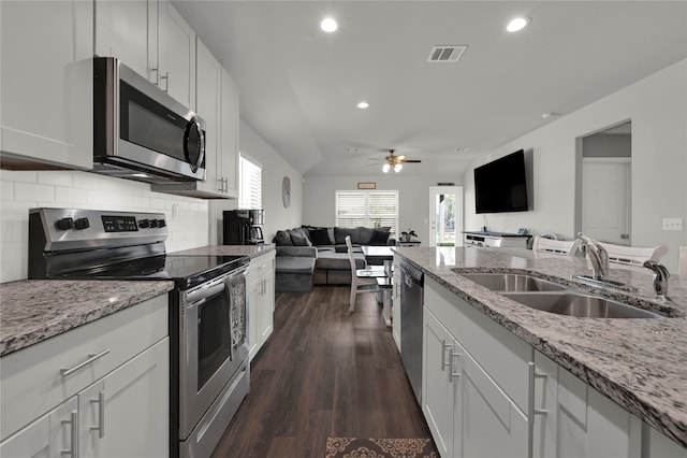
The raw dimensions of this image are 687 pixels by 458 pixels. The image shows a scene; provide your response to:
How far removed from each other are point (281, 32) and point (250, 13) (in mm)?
368

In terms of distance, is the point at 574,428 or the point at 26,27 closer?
the point at 574,428

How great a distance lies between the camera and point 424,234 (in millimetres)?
9242

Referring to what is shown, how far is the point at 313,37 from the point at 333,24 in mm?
252

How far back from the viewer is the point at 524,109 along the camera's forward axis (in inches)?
173

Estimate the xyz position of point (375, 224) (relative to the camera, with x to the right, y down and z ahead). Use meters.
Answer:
(0.94, -0.14, 9.29)

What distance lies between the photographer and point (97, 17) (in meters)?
1.27

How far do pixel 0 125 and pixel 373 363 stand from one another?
2487 millimetres

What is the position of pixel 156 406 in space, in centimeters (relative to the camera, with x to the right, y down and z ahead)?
(-72, 68, 120)

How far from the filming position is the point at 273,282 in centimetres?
302

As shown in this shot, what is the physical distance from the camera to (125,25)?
4.71 ft

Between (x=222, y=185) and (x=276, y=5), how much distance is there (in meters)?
1.35

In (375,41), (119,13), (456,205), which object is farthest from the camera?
(456,205)

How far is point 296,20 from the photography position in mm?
2348

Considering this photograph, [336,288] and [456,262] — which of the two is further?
[336,288]

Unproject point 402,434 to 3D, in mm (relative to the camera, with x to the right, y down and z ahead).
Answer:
(320, 1124, 1710)

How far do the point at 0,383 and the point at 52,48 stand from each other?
3.57ft

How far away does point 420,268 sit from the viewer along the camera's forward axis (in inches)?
71.9

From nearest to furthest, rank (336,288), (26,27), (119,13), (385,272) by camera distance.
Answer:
(26,27) < (119,13) < (385,272) < (336,288)

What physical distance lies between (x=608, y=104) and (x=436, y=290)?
4162 mm

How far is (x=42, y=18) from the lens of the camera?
1.05m

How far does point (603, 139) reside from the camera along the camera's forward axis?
4984 millimetres

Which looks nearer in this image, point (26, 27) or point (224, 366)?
point (26, 27)
